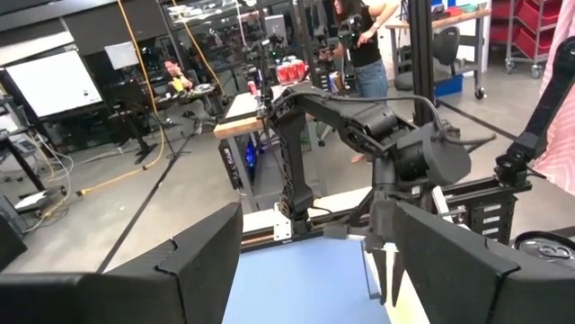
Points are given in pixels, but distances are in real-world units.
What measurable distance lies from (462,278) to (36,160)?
504.5cm

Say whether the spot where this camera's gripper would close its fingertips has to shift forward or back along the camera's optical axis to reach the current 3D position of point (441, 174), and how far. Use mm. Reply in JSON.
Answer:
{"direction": "forward", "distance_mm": 249}

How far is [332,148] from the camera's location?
3124 millimetres

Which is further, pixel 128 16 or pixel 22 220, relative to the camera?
pixel 128 16

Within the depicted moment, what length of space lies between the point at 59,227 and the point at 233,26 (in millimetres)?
3109

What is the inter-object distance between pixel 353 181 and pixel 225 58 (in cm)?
264.7

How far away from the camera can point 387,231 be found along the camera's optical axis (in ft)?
1.314

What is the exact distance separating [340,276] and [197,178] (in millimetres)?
2779

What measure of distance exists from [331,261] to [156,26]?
13.472 feet

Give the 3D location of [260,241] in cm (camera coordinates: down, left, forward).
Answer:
(22.8, 9.1, 87.2)

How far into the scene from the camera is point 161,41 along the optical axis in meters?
3.815

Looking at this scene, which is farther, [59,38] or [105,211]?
[59,38]

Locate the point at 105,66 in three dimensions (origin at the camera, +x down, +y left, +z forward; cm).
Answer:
(-129.1, 241.0, 375.2)

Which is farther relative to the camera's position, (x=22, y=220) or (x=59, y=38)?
(x=59, y=38)

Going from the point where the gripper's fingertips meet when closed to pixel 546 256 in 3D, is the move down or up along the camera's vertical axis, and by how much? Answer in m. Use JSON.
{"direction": "down", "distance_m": 0.072}

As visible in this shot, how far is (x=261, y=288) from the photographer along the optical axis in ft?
2.390

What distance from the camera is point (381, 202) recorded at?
414 mm

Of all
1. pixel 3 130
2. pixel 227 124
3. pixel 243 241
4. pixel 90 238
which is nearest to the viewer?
pixel 243 241

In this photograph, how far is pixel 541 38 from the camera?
3.424 m

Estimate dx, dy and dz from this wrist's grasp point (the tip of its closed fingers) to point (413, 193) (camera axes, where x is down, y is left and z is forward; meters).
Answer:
(0.021, -0.162, 0.296)

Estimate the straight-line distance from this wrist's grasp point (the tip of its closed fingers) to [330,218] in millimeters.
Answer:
794

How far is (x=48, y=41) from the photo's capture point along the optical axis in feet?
12.672

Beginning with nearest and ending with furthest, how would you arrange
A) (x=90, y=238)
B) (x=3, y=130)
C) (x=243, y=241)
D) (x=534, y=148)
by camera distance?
(x=534, y=148), (x=243, y=241), (x=90, y=238), (x=3, y=130)

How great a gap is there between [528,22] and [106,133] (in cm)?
583.3

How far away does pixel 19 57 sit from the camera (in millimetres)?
3922

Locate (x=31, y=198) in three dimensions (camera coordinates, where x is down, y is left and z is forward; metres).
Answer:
(0.374, 2.933, 3.260)

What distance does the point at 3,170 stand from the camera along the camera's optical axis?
365.5 centimetres
